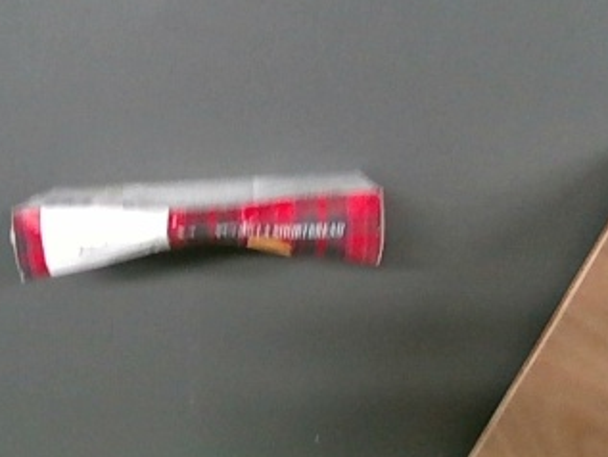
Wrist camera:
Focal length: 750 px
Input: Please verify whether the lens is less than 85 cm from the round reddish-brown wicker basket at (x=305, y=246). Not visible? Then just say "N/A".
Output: N/A
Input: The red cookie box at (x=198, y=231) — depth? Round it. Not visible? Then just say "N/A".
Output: 41 cm from the camera.
